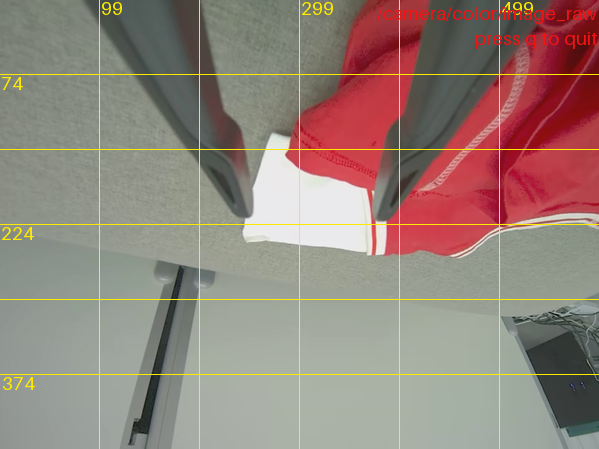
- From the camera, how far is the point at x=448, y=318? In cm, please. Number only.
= 84.2
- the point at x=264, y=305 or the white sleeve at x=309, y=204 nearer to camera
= white sleeve at x=309, y=204
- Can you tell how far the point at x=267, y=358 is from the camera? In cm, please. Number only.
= 56.2
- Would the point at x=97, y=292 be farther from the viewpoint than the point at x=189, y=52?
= yes
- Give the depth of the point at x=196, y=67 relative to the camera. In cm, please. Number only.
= 6.5
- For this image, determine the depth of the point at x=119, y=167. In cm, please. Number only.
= 21.2
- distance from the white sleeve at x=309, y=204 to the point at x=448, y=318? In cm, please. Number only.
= 78.9
